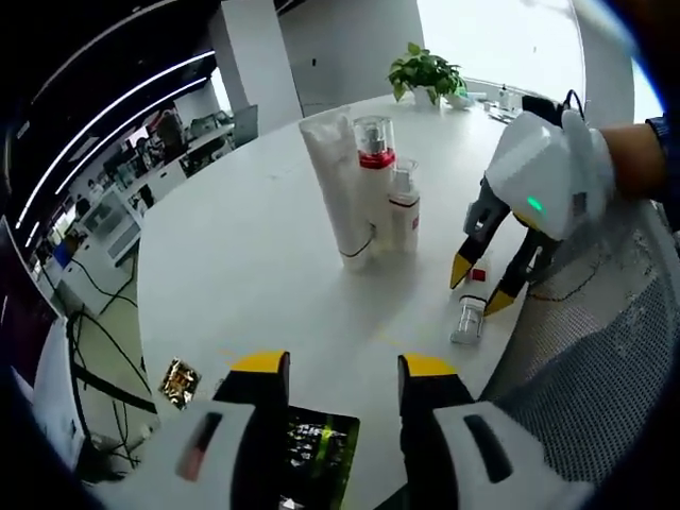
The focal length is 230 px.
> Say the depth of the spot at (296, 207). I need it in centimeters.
40.9 centimetres
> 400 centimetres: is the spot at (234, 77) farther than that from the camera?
no
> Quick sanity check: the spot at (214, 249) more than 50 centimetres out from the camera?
no
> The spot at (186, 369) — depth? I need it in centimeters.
21.1 centimetres
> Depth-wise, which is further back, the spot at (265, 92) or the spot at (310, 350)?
the spot at (265, 92)
